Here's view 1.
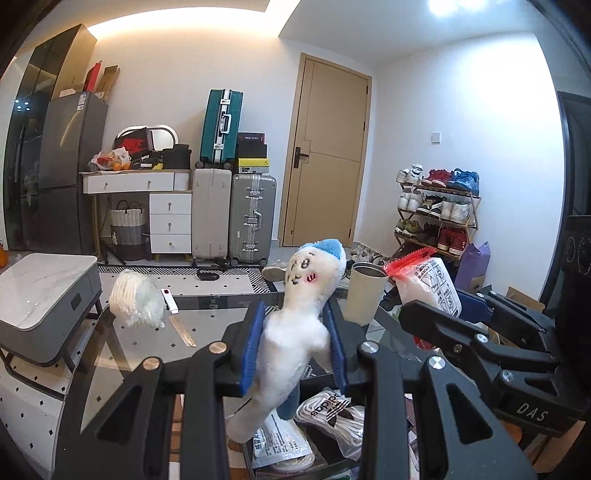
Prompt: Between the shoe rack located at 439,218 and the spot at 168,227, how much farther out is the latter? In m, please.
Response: 0.23 m more distance.

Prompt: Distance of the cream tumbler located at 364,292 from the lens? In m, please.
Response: Depth: 0.43 m.

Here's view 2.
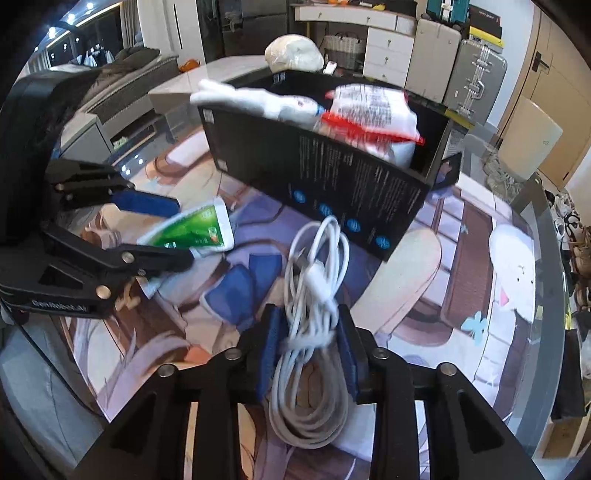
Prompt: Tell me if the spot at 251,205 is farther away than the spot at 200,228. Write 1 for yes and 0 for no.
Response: 1

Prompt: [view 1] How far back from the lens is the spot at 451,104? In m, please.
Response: The spot at 451,104 sits about 1.27 m away.

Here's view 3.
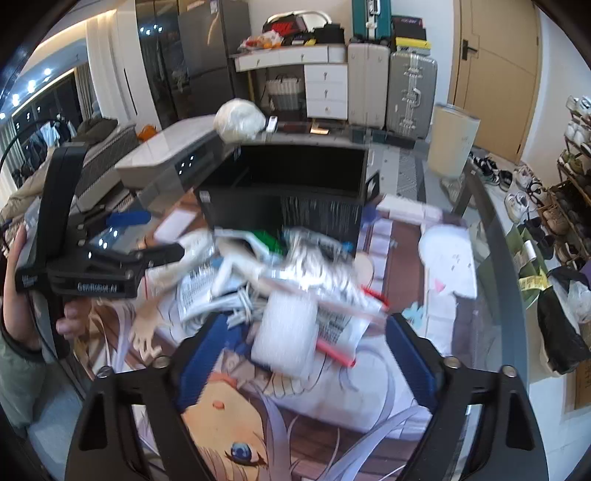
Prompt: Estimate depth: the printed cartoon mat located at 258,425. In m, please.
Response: The printed cartoon mat located at 258,425 sits about 0.14 m away.

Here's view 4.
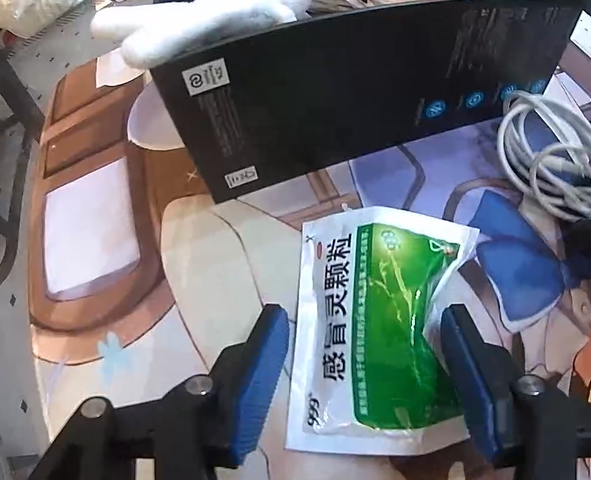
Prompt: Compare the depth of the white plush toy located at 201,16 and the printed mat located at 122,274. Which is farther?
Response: Farther: the printed mat

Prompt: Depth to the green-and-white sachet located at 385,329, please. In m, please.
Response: It's roughly 0.12 m from the lens.

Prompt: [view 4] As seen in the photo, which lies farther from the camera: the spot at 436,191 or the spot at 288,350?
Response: The spot at 436,191 is further away.

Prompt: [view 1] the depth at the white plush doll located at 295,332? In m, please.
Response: 0.09 m from the camera.

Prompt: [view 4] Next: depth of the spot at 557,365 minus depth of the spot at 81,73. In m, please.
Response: -0.11 m, approximately.

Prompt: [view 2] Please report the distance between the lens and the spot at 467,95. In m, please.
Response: Around 0.91 m.

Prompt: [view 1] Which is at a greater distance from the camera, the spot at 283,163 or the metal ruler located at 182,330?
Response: The spot at 283,163 is more distant.

